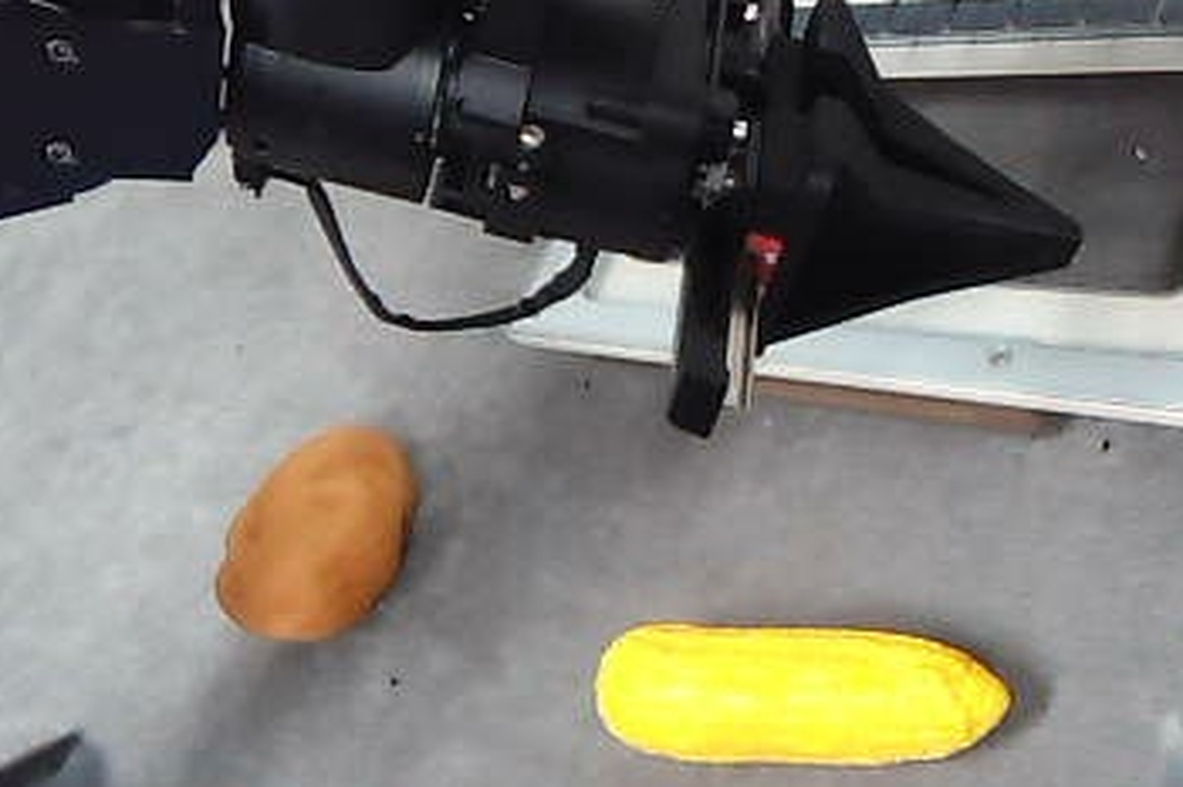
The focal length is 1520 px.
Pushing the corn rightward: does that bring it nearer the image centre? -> no
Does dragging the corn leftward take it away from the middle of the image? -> no
